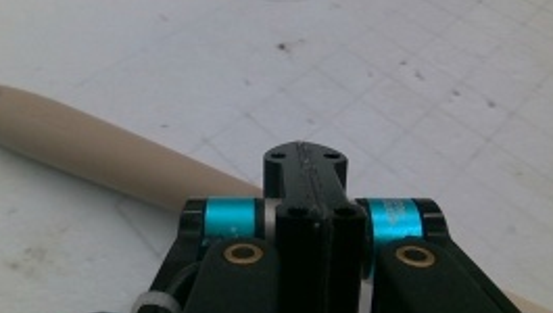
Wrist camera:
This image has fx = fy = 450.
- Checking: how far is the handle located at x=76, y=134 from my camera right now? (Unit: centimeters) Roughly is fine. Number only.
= 15
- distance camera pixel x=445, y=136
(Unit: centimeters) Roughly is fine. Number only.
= 17
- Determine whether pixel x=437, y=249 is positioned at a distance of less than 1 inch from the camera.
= No
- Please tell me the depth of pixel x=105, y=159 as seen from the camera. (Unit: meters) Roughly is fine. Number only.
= 0.14
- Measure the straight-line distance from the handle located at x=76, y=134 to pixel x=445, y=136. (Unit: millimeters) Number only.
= 132
